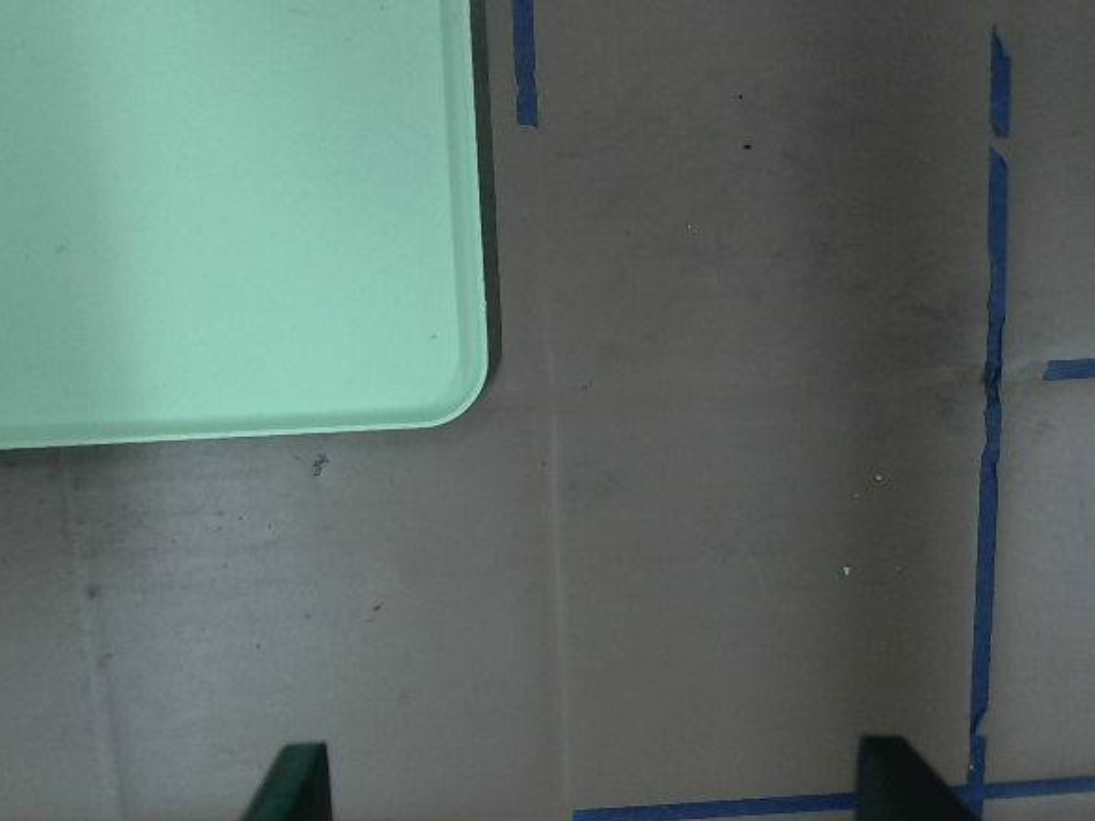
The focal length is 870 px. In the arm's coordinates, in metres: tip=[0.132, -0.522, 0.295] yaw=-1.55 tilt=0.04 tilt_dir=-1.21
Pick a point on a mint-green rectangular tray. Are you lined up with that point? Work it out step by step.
Mint-green rectangular tray: pixel (187, 208)
Going straight down, the gripper lands at: (533, 509)
Error right in the picture ~ -0.166 m
Error up in the picture ~ 0.156 m
Picture right, in the arm's axes = (cos(yaw), sin(yaw)) = (cos(-1.55), sin(-1.55)) = (0.021, -1.000)
Picture up, in the arm's axes = (-sin(yaw), cos(yaw)) = (1.000, 0.021)
Move = error right * picture right + error up * picture up = -0.166 * (0.021, -1.000) + 0.156 * (1.000, 0.021) = (0.153, 0.169) m
Goal = tip + move = (0.132, -0.522) + (0.153, 0.169) = (0.285, -0.353) m
Distance to move = sqrt(0.153**2 + 0.169**2) = 0.228 m
Lined up (within 0.02 m)? 0.228 >= 0.02, so no
